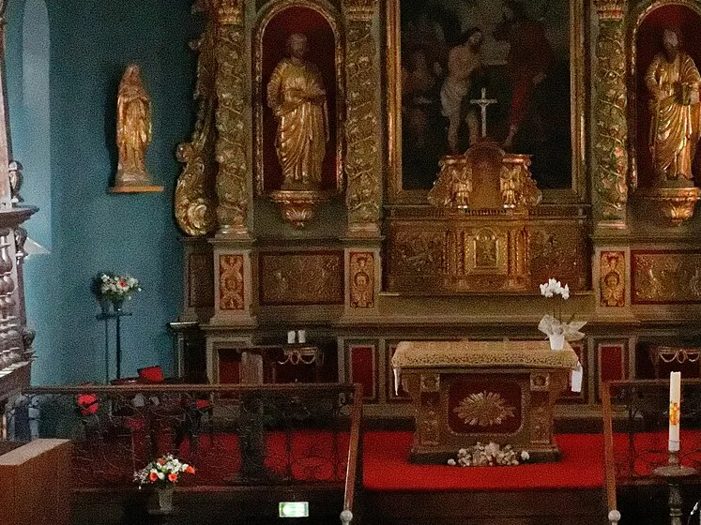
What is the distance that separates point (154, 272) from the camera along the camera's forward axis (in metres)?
17.4

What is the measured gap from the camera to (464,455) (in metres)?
14.8

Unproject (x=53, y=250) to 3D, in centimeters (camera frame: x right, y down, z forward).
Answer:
(-260, -11, 1598)

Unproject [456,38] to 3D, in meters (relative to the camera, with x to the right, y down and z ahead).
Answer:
(1.01, -2.14, 17.00)

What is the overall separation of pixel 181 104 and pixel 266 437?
3426mm

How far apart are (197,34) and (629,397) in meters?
5.83

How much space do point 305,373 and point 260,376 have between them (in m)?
1.69

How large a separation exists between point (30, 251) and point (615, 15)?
5996 mm

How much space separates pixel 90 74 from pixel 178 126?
3.89ft

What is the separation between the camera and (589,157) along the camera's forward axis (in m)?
17.0

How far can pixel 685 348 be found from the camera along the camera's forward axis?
16920 mm

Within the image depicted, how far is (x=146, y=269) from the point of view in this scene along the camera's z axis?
17.3 m

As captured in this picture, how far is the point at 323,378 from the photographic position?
17150 millimetres

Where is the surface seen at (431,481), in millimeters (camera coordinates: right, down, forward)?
(643, 1732, 14225)

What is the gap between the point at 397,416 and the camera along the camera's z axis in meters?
16.9

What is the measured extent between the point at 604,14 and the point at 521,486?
507 centimetres

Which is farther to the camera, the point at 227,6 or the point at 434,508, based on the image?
the point at 227,6

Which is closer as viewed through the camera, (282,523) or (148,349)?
(282,523)

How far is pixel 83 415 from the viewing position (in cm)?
1533

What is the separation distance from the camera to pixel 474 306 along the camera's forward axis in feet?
56.1
